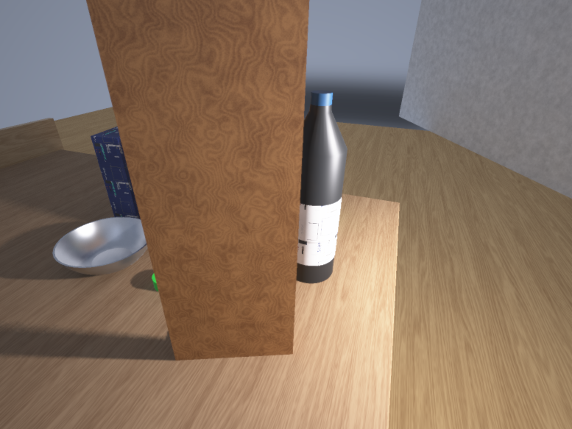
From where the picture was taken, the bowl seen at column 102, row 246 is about 62 centimeters away.
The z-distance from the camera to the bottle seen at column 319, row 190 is 46 centimeters.
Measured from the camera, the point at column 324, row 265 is 54 centimeters away.
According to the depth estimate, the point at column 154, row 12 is 23 centimeters from the camera.
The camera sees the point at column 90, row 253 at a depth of 60 centimeters.
